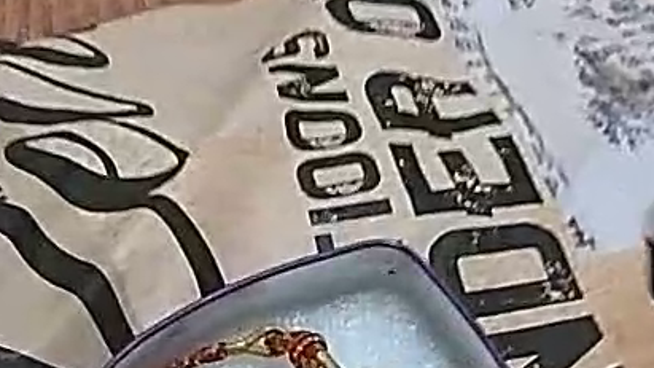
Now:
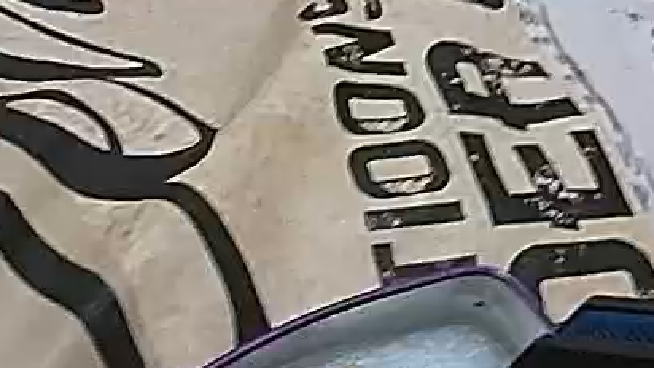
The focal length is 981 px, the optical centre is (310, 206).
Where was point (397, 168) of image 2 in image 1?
[336, 174]
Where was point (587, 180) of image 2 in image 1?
[502, 176]
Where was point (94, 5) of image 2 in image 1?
[99, 60]
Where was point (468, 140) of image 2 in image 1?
[397, 150]
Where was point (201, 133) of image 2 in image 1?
[178, 156]
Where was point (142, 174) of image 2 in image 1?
[131, 191]
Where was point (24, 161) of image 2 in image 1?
[39, 186]
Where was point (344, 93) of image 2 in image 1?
[294, 118]
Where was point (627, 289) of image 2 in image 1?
[536, 263]
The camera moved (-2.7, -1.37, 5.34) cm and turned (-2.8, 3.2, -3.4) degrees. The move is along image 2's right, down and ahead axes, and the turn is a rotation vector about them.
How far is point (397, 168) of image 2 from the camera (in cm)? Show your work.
Same point in image 1: (336, 174)
Lens distortion: small
Without the rotation = (336, 174) rotated by (2.8, -3.2, 3.4) degrees = (284, 126)
Disparity in x = 284 - 397 = -113 px
Pixels from centre = 284 - 310 = -26 px
Depth = (focal length * move right - pixels from centre * move ahead) / disparity = (981 * (-2.7) - (-26) * 5.34) / (-113) = (-2648.7 - (-138.84)) / (-113) = -2509.86 / (-113) = 22.2 cm
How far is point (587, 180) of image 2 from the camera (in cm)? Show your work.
Same point in image 1: (502, 176)
Lens distortion: too large to triangulate
Depth ≈ 23.5 cm
